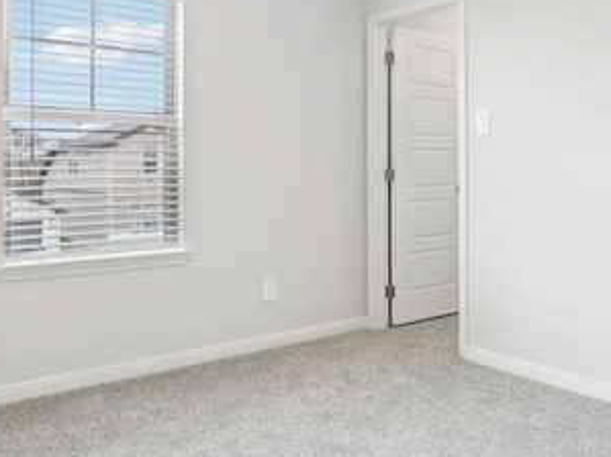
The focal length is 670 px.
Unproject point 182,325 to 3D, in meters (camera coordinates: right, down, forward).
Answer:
(-0.63, 0.49, 3.60)

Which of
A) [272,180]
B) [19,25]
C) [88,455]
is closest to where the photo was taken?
[88,455]

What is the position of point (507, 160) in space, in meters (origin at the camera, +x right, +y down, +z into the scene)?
(1.03, -0.35, 3.33)

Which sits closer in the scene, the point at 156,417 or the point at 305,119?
the point at 156,417

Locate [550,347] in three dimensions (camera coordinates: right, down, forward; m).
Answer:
(1.18, 0.56, 3.23)

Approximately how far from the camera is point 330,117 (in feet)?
13.3

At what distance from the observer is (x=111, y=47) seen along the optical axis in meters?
3.23

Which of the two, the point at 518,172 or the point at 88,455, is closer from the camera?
the point at 88,455

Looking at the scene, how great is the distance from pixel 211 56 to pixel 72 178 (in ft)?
3.20

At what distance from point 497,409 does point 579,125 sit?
131 cm

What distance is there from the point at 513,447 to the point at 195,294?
1.80 m

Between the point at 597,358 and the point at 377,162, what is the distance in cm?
178

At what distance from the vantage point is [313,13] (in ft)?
12.8

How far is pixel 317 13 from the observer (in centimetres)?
393

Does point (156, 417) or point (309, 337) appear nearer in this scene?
point (156, 417)

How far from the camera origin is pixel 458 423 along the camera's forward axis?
276 cm

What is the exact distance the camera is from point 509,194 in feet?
10.9

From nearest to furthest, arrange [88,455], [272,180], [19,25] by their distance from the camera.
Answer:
[88,455], [19,25], [272,180]

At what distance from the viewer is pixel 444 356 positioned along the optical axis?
370 centimetres

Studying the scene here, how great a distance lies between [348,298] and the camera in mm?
4266

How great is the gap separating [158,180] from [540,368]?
2.11 meters

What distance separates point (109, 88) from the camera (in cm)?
324

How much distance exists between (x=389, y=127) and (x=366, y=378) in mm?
1657
